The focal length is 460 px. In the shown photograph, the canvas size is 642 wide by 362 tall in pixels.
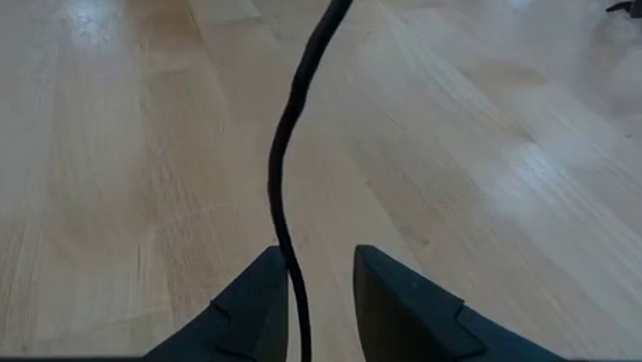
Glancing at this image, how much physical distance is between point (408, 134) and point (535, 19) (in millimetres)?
165

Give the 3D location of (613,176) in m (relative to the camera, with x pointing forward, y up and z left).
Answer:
(0.207, 0.002, -0.124)

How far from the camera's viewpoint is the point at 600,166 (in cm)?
21.1

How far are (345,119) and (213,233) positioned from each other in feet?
0.302

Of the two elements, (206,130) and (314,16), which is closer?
(206,130)

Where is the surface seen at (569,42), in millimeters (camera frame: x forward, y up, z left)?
(295, 85, -151)

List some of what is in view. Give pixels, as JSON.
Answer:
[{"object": "cord", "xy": [276, 173]}]

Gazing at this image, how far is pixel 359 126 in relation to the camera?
223 mm

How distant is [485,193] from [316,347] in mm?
99

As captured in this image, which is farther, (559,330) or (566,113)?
(566,113)

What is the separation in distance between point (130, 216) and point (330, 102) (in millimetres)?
115

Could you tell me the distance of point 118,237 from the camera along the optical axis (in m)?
0.165

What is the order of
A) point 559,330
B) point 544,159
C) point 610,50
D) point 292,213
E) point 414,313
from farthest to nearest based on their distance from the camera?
point 610,50
point 544,159
point 292,213
point 559,330
point 414,313

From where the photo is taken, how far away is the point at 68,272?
0.153 metres

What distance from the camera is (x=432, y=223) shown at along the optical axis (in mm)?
182

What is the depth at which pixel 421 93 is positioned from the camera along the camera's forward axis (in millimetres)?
246

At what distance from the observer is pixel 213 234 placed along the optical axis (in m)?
0.170

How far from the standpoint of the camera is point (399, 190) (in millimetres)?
193
